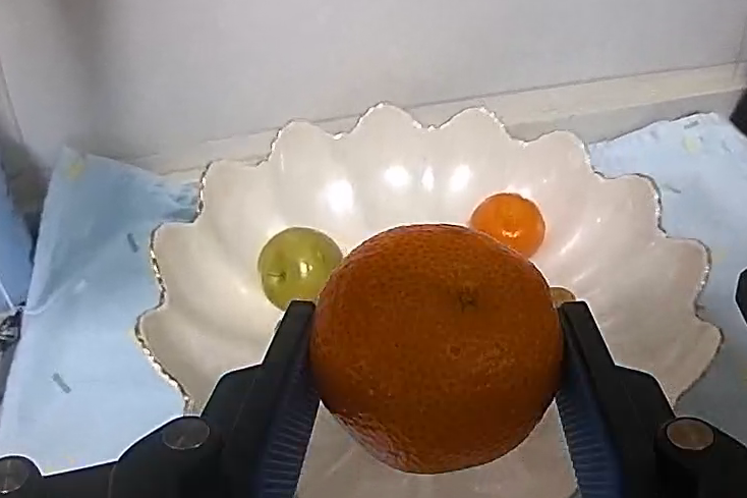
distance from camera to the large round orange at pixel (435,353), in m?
0.092 metres
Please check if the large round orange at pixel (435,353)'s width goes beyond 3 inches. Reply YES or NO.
NO
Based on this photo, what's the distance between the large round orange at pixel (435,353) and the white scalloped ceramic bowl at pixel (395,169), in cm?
31.4 centimetres
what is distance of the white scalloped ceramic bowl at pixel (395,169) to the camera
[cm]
40.4 centimetres
